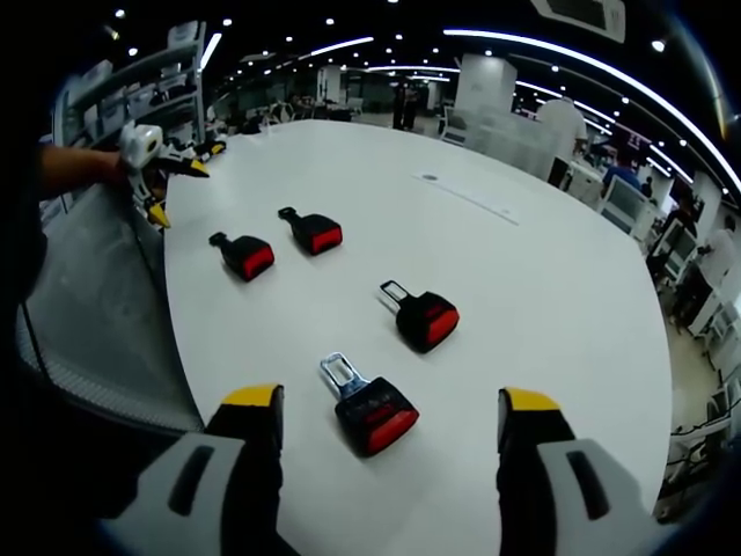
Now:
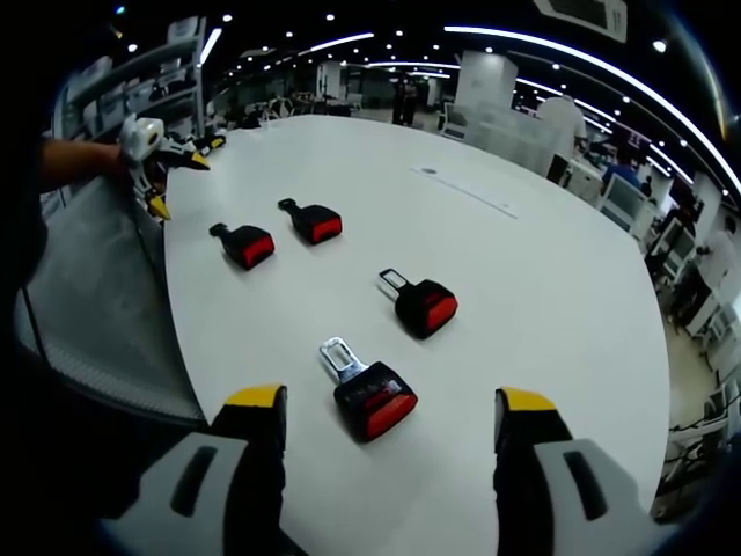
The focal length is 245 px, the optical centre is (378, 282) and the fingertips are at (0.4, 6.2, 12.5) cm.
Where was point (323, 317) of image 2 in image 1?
[324, 329]
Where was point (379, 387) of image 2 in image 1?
[380, 403]
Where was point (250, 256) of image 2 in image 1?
[250, 267]
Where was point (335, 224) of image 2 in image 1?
[335, 234]
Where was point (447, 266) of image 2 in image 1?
[448, 276]
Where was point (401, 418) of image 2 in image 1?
[402, 433]
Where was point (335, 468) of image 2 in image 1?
[336, 480]
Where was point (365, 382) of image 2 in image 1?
[366, 398]
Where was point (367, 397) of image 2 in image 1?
[368, 412]
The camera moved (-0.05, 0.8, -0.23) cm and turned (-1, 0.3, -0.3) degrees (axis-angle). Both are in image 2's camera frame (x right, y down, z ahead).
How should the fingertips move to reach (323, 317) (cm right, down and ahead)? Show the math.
In image 1: (324, 329)
Lens distortion: small
Corrected for the turn = (324, 329) rotated by (1, -0.3, 0.3) degrees = (323, 324)
Disparity in y = 324 - 317 = 7 px, too small to triangulate
Estimated depth ≈ 23.3 cm
Right of the camera = (x - centre x) · depth / focal length = (323 - 378) · 23.3 / 245 = -5.2 cm
Down from the camera = (y - centre y) · depth / focal length = (317 - 282) · 23.3 / 245 = 3.3 cm
From the fingertips = (right, down, depth) - fingertips = (-5.2, 3.3, 23.3) - (0.4, 6.2, 12.5) = (-5.6, -2.9, 10.8) cm
Would closing now pinch that exact spot? no
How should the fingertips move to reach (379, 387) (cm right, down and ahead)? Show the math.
In image 1: (380, 403)
Lens distortion: too large to triangulate
Estimated depth ≈ 16.3 cm
Right of the camera ≈ 0.1 cm
Down from the camera ≈ 7.4 cm
From the fingertips = (right, down, depth) - fingertips = (0.1, 7.4, 16.3) - (0.4, 6.2, 12.5) = (-0.3, 1.2, 3.8) cm
Would closing now pinch that exact spot? no
